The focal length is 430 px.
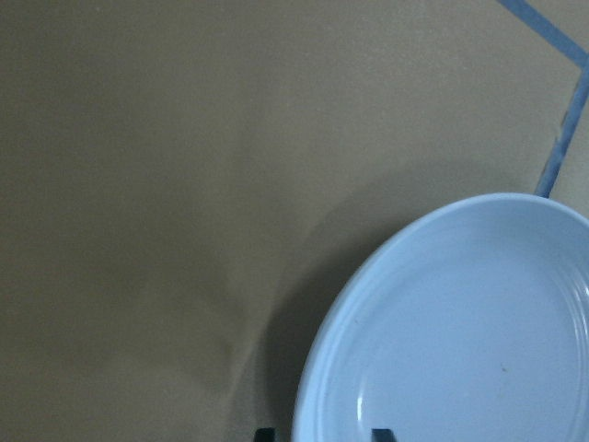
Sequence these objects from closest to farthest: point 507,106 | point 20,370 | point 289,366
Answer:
point 20,370 < point 289,366 < point 507,106

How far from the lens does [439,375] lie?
20.7 centimetres

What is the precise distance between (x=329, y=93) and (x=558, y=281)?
156 mm

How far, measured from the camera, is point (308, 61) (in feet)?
0.600

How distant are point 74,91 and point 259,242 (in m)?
0.090

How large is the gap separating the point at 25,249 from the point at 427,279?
0.167m

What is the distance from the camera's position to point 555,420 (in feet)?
0.761

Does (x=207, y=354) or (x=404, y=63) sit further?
(x=404, y=63)

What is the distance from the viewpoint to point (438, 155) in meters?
0.205

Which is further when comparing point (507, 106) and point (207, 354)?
point (507, 106)

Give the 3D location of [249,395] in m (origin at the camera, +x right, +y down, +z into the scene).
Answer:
(-0.019, 0.073, 0.182)

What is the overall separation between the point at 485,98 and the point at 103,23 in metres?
0.174

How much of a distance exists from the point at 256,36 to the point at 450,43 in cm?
9.5

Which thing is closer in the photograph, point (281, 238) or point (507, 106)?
point (281, 238)

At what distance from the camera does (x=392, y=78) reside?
0.196 m

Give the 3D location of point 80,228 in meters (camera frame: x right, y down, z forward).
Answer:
(-0.080, 0.002, 0.159)

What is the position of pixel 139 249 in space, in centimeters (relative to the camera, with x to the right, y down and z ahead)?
(-6.0, 1.0, 16.6)

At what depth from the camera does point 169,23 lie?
16.5 centimetres

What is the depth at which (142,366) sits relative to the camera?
0.552 feet

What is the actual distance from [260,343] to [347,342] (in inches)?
1.47

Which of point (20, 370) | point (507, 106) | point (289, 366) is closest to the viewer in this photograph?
point (20, 370)

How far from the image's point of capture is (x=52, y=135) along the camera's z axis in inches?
6.08

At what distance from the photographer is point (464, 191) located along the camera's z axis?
0.693ft
